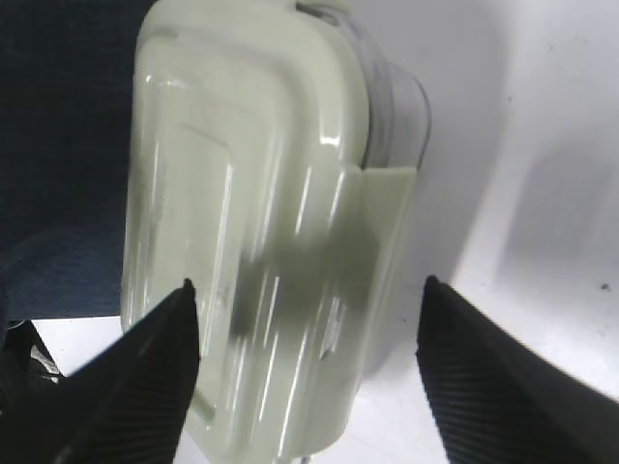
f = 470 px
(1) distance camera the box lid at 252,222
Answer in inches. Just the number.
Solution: 4.8
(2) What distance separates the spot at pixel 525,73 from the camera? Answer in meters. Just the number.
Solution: 0.130
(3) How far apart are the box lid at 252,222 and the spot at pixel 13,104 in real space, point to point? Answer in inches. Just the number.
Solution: 4.4
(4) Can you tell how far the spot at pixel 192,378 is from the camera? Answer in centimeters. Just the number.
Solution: 11.3
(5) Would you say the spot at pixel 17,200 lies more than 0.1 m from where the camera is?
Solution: Yes.
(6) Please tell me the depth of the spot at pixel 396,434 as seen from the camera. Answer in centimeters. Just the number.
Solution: 17.6
